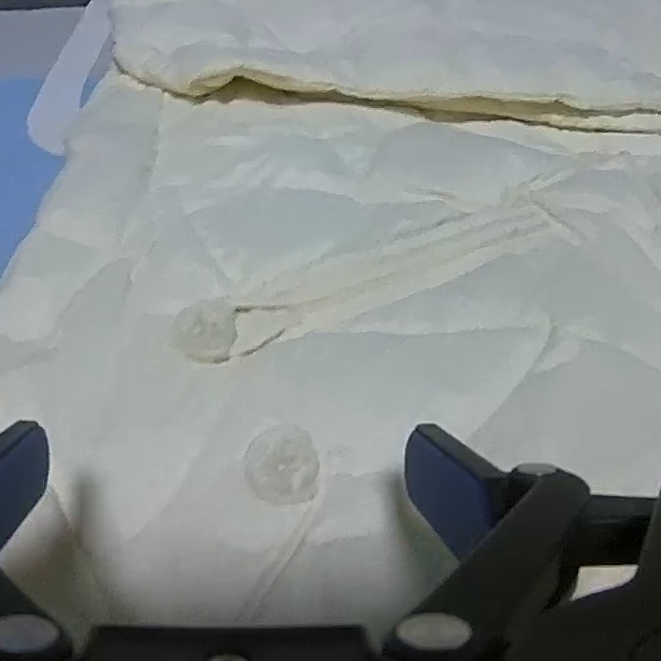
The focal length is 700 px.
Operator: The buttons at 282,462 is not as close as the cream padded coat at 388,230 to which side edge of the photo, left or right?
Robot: right
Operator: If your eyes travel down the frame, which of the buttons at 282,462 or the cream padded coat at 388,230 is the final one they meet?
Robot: the buttons
